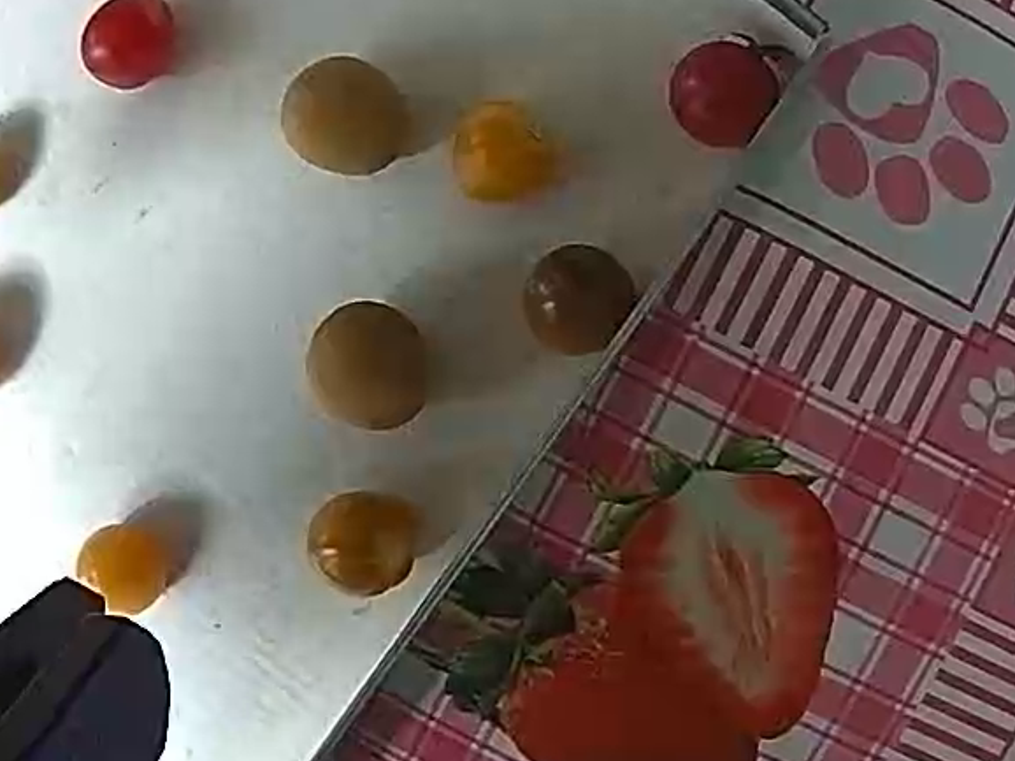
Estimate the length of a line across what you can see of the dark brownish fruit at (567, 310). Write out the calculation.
Actual span ≈ 2.3 cm
Endpoints: (545, 344), (606, 252)
Apparent span = √((606 − 545)² + (344 − 252)²) = 110 px
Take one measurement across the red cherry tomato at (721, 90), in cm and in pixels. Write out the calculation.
Actual span ≈ 2.3 cm
Endpoints: (692, 136), (753, 43)
Apparent span = √((753 − 692)² + (136 − 43)²) = 111 px
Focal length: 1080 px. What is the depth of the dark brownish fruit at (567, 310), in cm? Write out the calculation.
Depth = focal length × actual span ÷ apparent span = 1080 × 2.3 ÷ 110 = 22.6 cm
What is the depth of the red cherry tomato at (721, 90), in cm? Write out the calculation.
Depth = focal length × actual span ÷ apparent span = 1080 × 2.3 ÷ 111 = 22.4 cm
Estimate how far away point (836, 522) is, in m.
0.231
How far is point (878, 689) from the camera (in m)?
0.228
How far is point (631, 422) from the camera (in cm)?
23.4
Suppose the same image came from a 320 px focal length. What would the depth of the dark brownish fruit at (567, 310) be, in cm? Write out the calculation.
Depth = focal length × actual span ÷ apparent span = 320 × 2.3 ÷ 110 = 6.7 cm
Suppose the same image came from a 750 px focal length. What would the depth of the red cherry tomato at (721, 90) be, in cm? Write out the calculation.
Depth = focal length × actual span ÷ apparent span = 750 × 2.3 ÷ 111 = 15.5 cm
